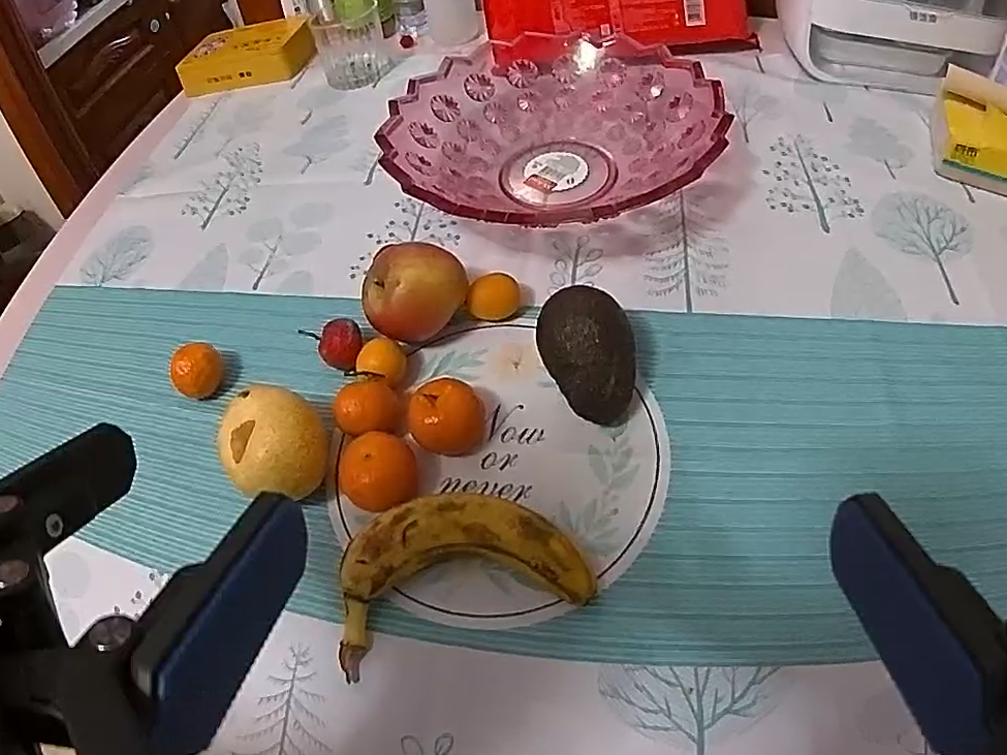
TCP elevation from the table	207 millimeters.
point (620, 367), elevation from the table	36 millimeters.
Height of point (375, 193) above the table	0 millimeters.
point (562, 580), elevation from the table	20 millimeters.
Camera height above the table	329 millimeters.
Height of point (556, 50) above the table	56 millimeters.
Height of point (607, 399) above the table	27 millimeters.
